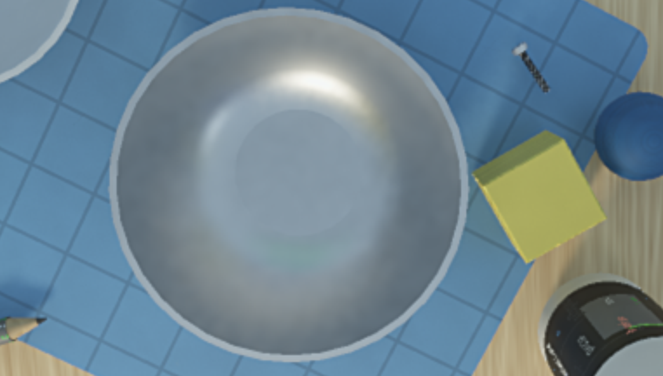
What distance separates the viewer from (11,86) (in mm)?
407

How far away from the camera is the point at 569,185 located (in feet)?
1.19

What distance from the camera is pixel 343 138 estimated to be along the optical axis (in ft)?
1.31

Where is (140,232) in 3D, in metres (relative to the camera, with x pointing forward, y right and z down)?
(0.373, -0.081, 0.019)

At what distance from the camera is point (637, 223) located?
407 mm

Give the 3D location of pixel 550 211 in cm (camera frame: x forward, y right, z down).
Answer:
(36.5, 9.4, 1.0)

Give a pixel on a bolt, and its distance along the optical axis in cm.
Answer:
(531, 67), 39.0 cm

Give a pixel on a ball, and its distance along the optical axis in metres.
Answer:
(641, 136), 0.359 metres

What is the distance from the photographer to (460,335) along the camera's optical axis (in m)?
0.42

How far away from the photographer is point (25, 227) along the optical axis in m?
0.42

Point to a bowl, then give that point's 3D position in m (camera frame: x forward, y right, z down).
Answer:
(287,185), at (0.405, -0.020, -0.001)

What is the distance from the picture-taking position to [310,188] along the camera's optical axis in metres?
0.41

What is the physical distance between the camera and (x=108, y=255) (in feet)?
1.37

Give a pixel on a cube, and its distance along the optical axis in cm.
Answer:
[540,195], 36.4 cm
